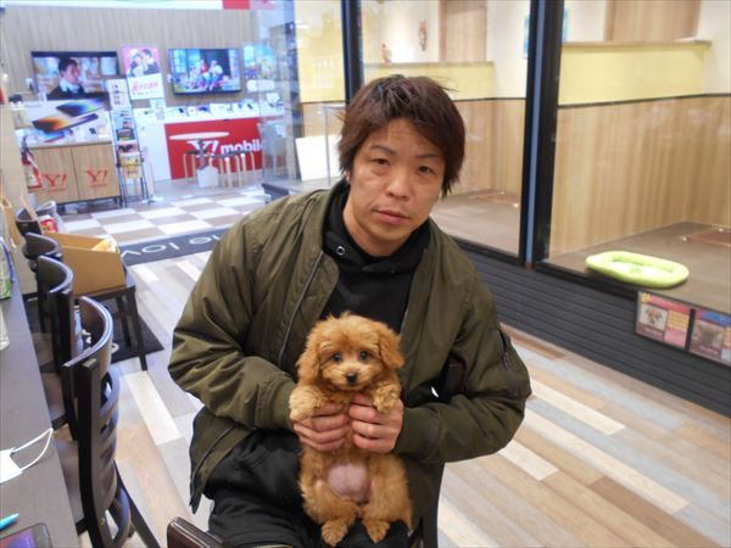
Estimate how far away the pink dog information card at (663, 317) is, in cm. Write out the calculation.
Endpoints: (636, 311), (689, 327)
Real size ≈ 23.0 cm
Apparent size = √((689 - 636)² + (327 - 311)²) = 55 px
Focal length ≈ 550 px
Depth = focal length × real size / apparent size = 550 × 23.0 / 55 = 230.0 cm
